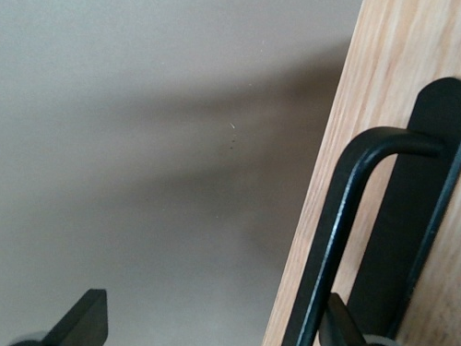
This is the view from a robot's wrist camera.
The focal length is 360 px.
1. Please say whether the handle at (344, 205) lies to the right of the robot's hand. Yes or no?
yes
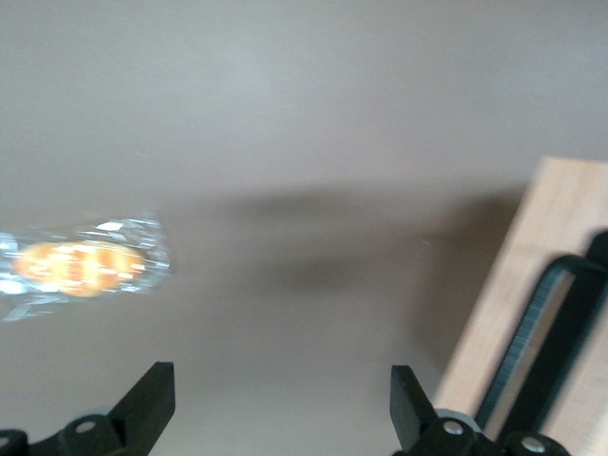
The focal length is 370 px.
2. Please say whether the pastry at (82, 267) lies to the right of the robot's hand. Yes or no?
no
